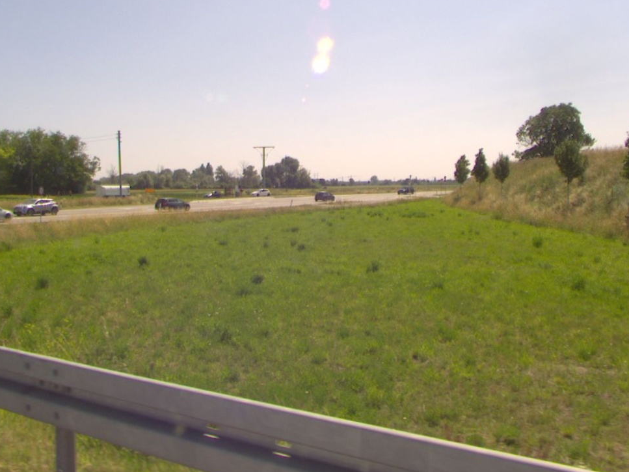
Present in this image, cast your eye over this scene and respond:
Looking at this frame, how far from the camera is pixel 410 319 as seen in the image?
1640cm

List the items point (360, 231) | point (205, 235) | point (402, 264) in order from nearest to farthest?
point (402, 264) < point (205, 235) < point (360, 231)

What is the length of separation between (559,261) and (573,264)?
0.81m

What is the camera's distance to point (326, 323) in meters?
16.1

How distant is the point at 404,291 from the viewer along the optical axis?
20765 millimetres

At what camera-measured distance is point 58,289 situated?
21451mm

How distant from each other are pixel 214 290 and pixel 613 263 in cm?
1756

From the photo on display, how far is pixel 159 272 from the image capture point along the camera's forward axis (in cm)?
2593

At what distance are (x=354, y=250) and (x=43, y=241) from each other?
18337 millimetres

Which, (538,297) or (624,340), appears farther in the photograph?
(538,297)

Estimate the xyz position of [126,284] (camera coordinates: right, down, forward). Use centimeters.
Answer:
(-666, 165, 2233)

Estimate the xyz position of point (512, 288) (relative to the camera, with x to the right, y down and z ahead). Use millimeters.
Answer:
(6399, 1615, 21402)

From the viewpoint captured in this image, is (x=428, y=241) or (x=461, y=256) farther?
(x=428, y=241)

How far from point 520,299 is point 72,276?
1607 cm

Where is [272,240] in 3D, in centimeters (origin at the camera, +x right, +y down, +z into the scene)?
(-262, 27, 3892)

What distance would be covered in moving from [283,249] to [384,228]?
17717 millimetres

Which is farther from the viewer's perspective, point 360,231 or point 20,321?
point 360,231

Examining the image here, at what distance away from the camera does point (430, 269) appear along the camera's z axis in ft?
85.1

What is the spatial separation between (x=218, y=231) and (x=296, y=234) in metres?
5.98

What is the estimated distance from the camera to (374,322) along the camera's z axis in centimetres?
1641

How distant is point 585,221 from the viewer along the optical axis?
41920 millimetres

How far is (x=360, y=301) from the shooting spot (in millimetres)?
19362

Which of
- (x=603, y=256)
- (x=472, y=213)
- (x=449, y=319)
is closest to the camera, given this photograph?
(x=449, y=319)
